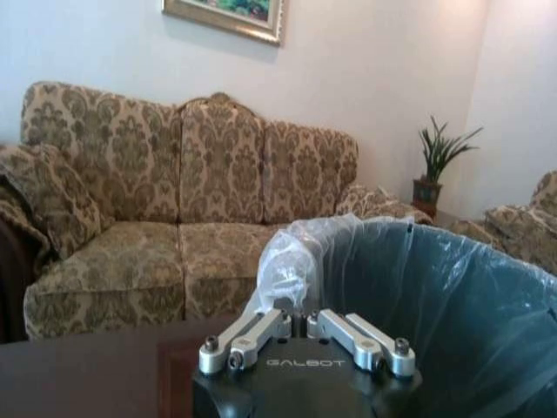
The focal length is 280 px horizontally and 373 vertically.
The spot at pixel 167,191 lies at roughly 1.6 m from the camera.
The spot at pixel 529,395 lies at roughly 0.2 m from the camera.
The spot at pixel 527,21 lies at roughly 2.5 m from the camera.
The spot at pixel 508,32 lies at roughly 2.7 m from the camera.
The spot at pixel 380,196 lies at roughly 1.9 m from the camera.
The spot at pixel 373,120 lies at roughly 2.6 m from the camera.
